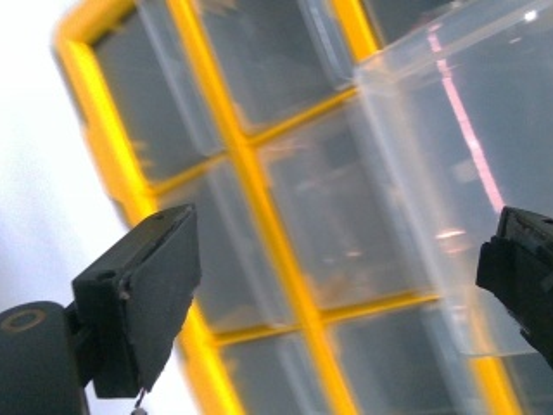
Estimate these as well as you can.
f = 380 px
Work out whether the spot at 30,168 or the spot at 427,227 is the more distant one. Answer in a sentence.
Between the spot at 427,227 and the spot at 30,168, the one that lies farther from the camera is the spot at 30,168.
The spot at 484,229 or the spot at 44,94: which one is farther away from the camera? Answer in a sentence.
Seen from the camera, of the spot at 484,229 and the spot at 44,94 the further one is the spot at 44,94.
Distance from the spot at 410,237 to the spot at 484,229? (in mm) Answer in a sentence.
The 3D distance between the spot at 484,229 and the spot at 410,237 comes to 37 mm.
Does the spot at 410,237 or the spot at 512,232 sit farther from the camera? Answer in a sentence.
Of the spot at 410,237 and the spot at 512,232, the camera is farther from the spot at 410,237.
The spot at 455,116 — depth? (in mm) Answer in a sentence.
From where the picture was taken, the spot at 455,116 is about 175 mm away.
